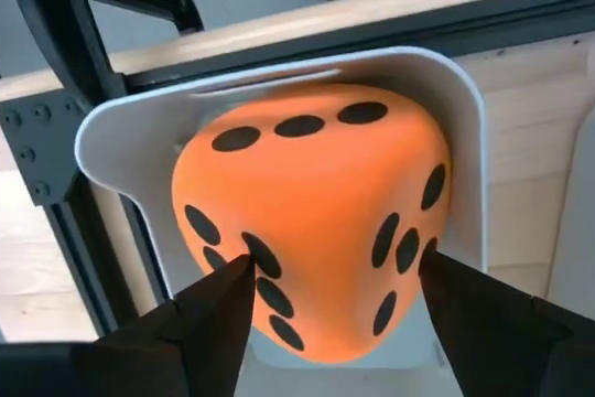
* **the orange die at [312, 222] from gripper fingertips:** 0.025 m.
